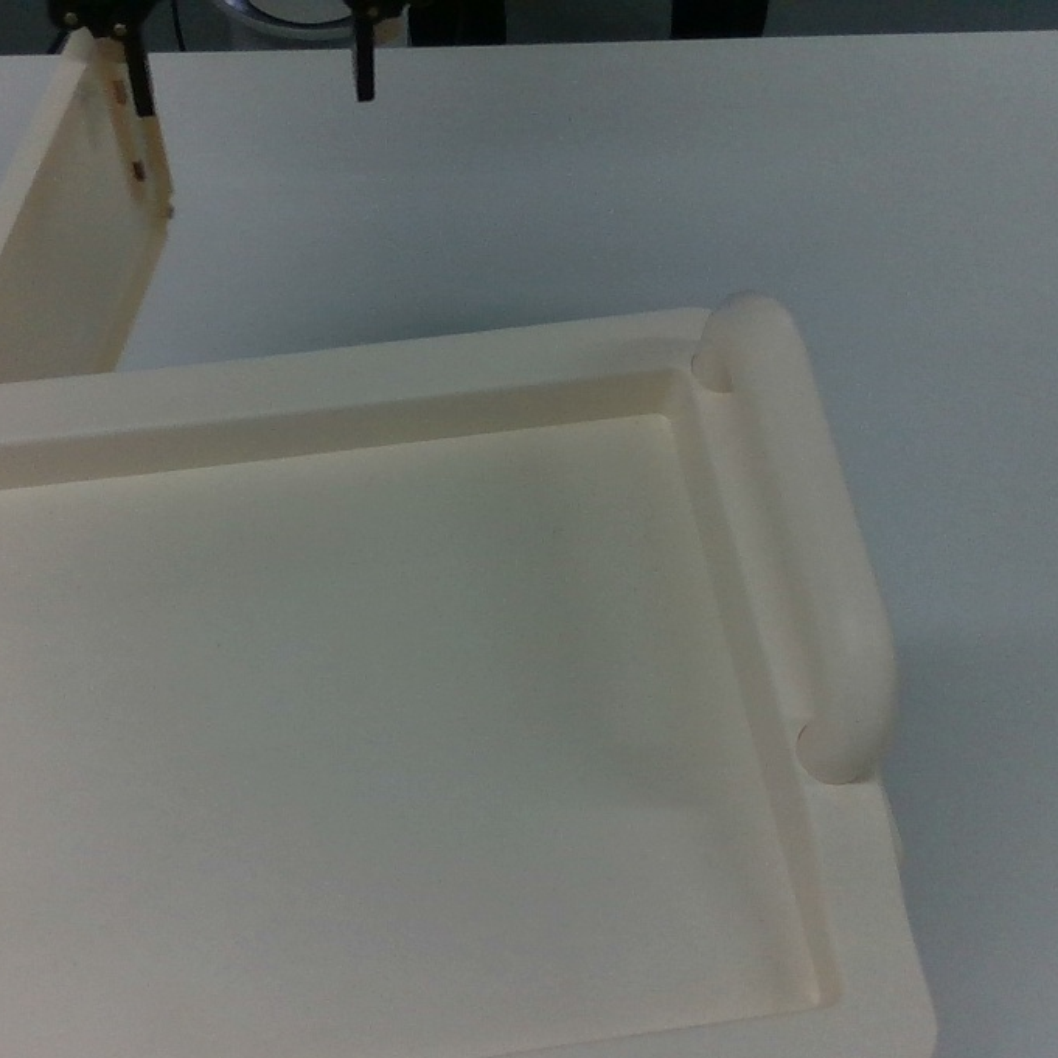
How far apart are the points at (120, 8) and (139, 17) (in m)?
0.008
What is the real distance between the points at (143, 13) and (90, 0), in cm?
2.1
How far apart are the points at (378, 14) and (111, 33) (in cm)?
10.6
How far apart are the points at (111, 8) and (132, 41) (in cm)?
1.5
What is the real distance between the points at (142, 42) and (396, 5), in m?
0.104
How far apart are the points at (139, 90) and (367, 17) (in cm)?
9.9
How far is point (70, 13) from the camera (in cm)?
53.6
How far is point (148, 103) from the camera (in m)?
0.576
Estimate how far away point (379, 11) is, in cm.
55.4
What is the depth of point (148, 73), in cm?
56.8
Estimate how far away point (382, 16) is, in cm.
55.6
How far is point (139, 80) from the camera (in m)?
0.567
